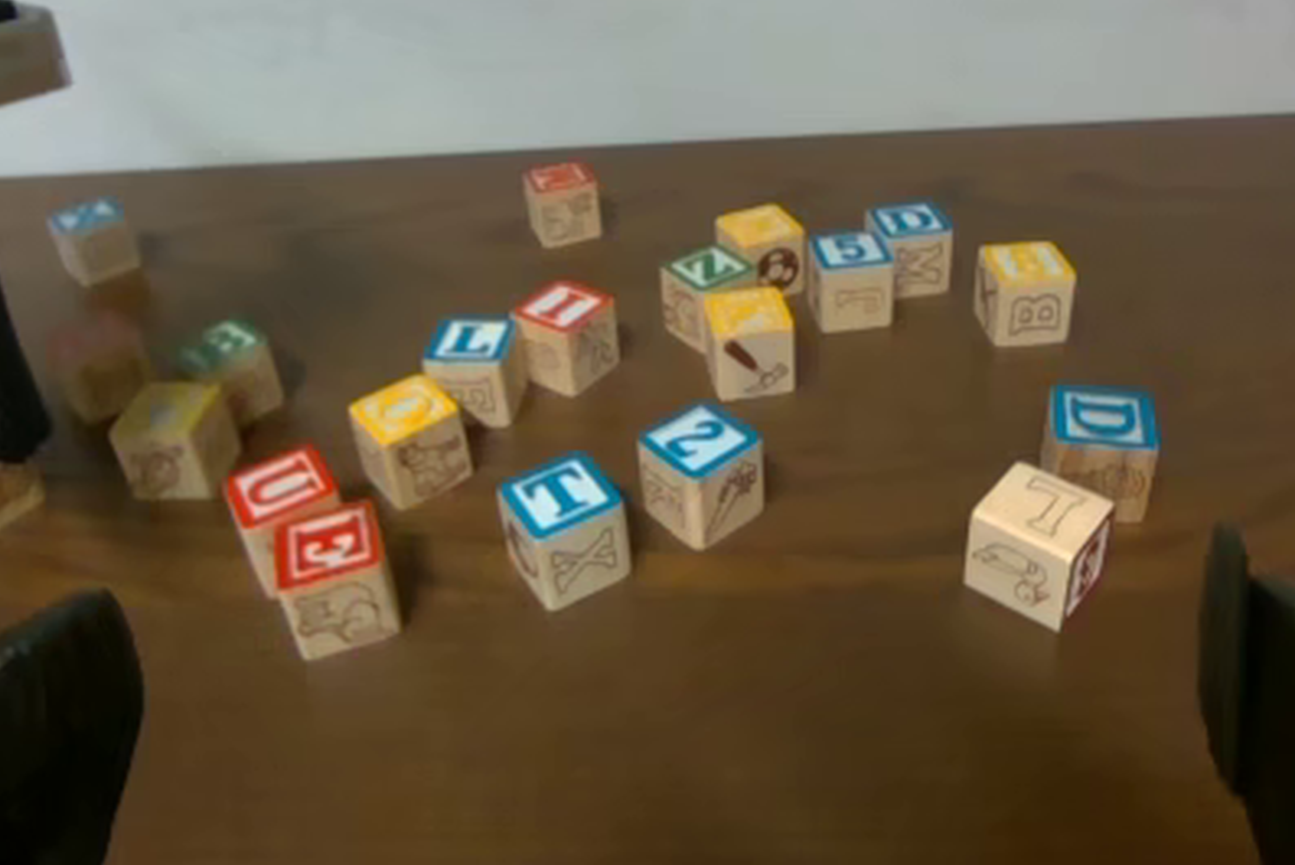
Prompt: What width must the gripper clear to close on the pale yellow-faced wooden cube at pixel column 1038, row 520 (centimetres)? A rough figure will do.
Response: 4 centimetres

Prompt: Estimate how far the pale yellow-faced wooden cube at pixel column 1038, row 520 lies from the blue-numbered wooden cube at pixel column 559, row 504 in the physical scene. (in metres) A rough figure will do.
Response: 0.14 metres

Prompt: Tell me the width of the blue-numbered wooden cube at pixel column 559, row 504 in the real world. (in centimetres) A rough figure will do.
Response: 4 centimetres

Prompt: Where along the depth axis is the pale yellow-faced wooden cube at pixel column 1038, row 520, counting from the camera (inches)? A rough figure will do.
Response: 12 inches

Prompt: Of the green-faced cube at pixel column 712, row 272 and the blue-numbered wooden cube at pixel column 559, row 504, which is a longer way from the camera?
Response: The green-faced cube

